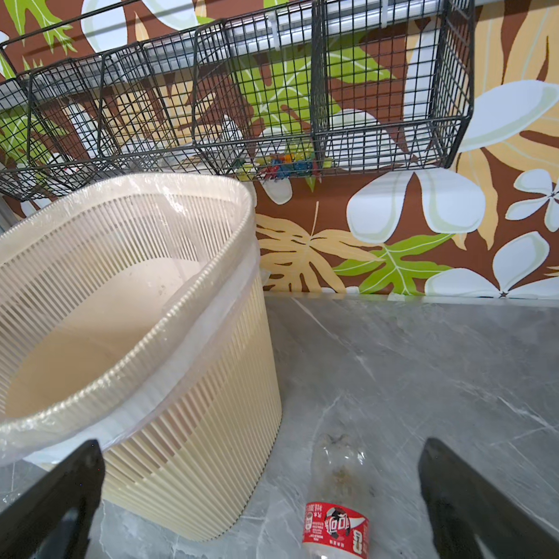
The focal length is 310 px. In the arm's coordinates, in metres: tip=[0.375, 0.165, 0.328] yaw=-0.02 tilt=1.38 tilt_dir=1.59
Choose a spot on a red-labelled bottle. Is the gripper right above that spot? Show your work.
Red-labelled bottle: at (335, 527)
Spot straight below the gripper: below the image
Offset right in the image ≈ 0.019 m
Offset up in the image ≈ 0.050 m
Image right, in the arm's axes = (cos(yaw), sin(yaw)) = (cos(-0.02), sin(-0.02)) = (1.000, -0.020)
Image up, in the arm's axes = (-sin(yaw), cos(yaw)) = (0.020, 1.000)
Move = offset right * image right + offset up * image up = 0.019 * (1.000, -0.020) + 0.050 * (0.020, 1.000) = (0.020, 0.050) m
Target = tip + move = (0.375, 0.165) + (0.020, 0.050) = (0.395, 0.215) m
Length of the move = sqrt(0.020^2 + 0.050^2) = 0.054 m
Lined up (within 0.02 m)? 0.054 >= 0.02, so no
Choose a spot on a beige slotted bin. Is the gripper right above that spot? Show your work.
Beige slotted bin: at (199, 436)
Spot straight below the gripper: below the image
Offset right in the image ≈ -0.070 m
Offset up in the image ≈ 0.075 m
Image right, in the arm's axes = (cos(yaw), sin(yaw)) = (cos(-0.02), sin(-0.02)) = (1.000, -0.020)
Image up, in the arm's axes = (-sin(yaw), cos(yaw)) = (0.020, 1.000)
Move = offset right * image right + offset up * image up = -0.070 * (1.000, -0.020) + 0.075 * (0.020, 1.000) = (-0.069, 0.076) m
Target = tip + move = (0.375, 0.165) + (-0.069, 0.076) = (0.306, 0.241) m
Length of the move = sqrt((-0.069)^2 + 0.076^2) = 0.103 m
Lined up (within 0.02 m)? 0.103 >= 0.02, so no
